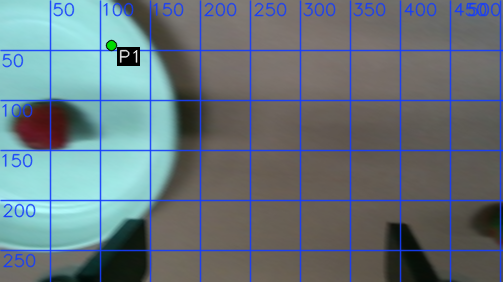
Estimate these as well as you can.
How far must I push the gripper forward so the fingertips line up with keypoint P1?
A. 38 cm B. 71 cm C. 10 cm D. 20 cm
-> C
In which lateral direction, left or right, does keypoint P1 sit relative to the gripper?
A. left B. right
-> A
